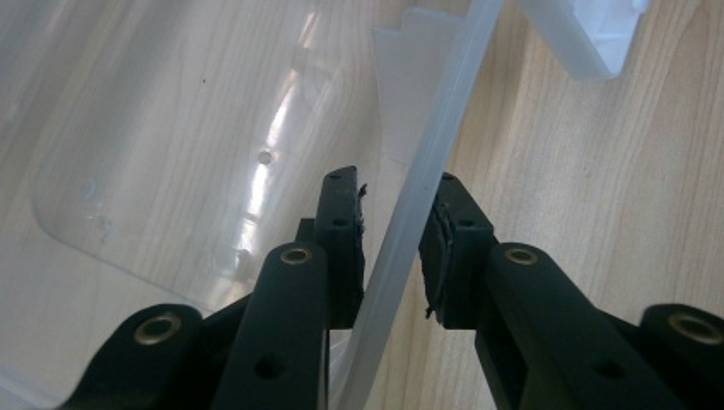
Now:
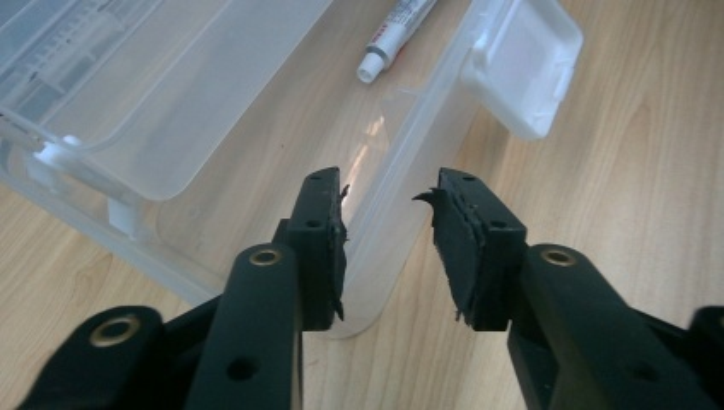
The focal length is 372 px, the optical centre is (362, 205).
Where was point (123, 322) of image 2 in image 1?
on the gripper
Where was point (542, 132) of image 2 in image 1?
[614, 68]
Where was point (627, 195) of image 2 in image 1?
[675, 140]
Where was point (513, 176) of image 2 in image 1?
[531, 118]
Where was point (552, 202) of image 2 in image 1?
[582, 153]
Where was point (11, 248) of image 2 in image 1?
out of view
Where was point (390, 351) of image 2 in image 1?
[386, 361]
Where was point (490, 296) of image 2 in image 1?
on the gripper
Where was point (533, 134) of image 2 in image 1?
[604, 73]
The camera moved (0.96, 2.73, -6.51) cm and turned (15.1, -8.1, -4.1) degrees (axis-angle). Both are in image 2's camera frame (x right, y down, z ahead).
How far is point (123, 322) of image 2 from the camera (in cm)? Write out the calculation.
Match in image 1: it moves with the camera, so can't triangulate
Estimated depth ≈ 5.9 cm
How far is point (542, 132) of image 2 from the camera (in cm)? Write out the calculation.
Match in image 1: (614, 68)
Lens distortion: small
Without the rotation = (614, 68) rotated by (-15.1, 8.1, 4.1) degrees = (688, 183)
Parallax in x = 688 - 542 = 146 px
Pixels from centre = 688 - 362 = 326 px
Depth = (focal length * move right - pixels from centre * move ahead) / parallax = (372 * 0.96 - 326 * (-6.51)) / 146 = (357.12 - (-2122.26)) / 146 = 2479.38 / 146 = 17.0 cm
